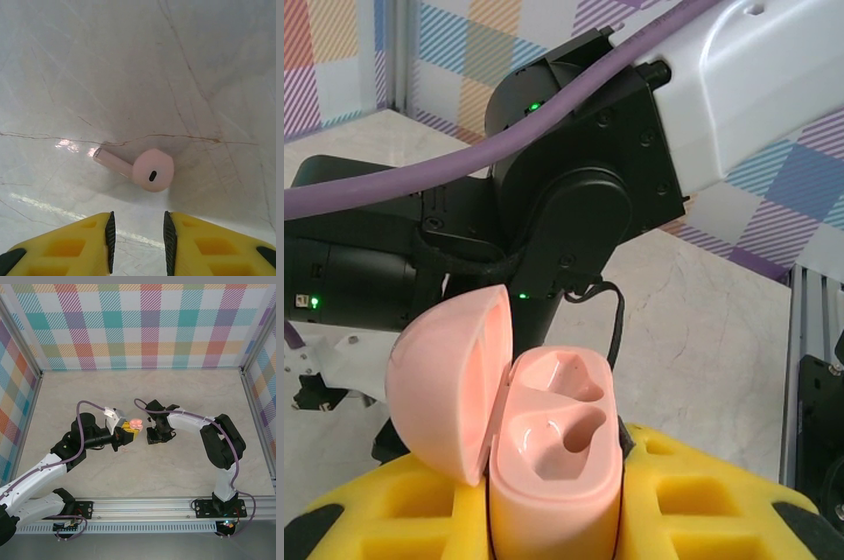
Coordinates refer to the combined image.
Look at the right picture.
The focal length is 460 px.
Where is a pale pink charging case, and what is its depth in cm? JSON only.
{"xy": [557, 450], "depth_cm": 7.7}
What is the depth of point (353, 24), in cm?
69.4
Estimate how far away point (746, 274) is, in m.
0.642
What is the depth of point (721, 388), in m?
0.469
